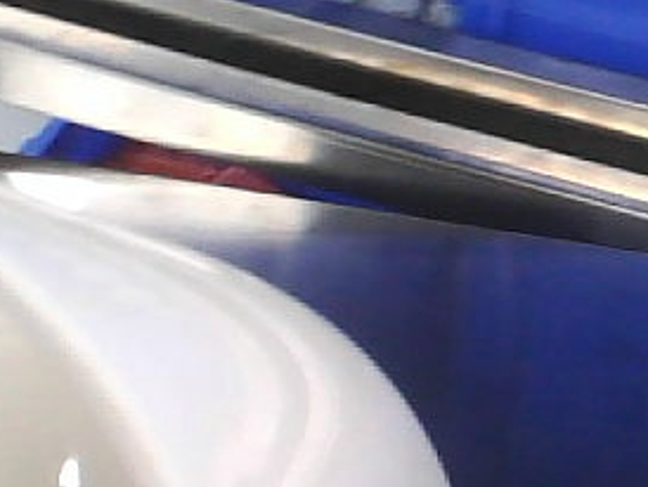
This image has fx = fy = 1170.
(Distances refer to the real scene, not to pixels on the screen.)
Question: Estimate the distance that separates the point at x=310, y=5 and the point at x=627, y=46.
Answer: Roughly 6.4 inches.

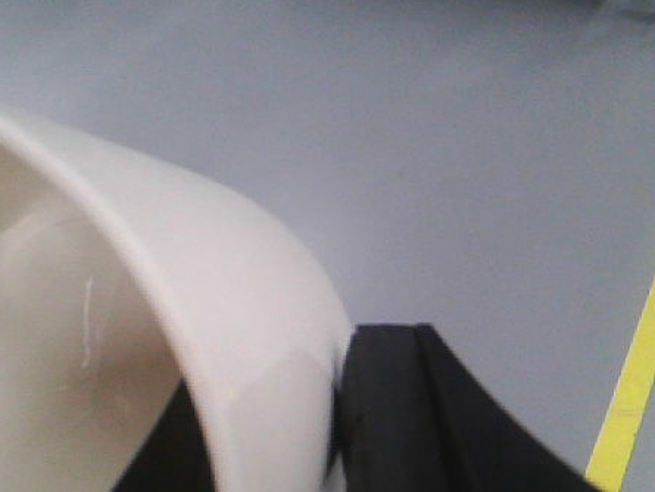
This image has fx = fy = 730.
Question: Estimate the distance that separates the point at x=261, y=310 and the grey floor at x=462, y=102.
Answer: Roughly 71.2 inches.

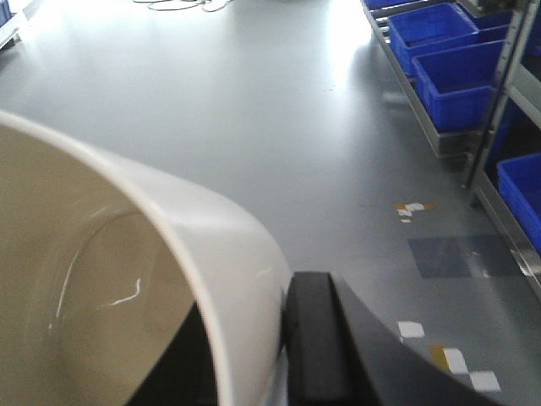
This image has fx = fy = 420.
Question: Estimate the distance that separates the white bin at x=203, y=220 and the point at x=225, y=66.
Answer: Roughly 100.6 inches.

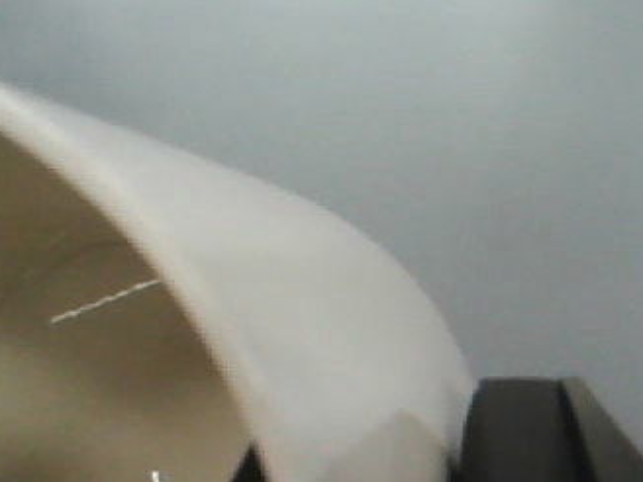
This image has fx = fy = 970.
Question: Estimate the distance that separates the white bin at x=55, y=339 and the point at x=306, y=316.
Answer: Roughly 3.3 inches.

